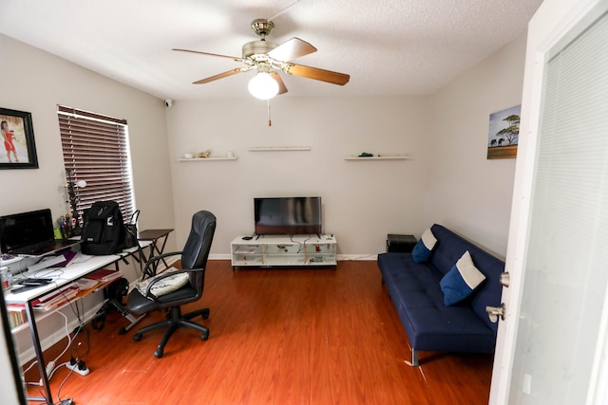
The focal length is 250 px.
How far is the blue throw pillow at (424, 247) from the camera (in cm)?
289.6
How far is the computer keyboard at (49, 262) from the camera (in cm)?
196.8
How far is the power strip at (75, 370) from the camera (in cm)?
189.4
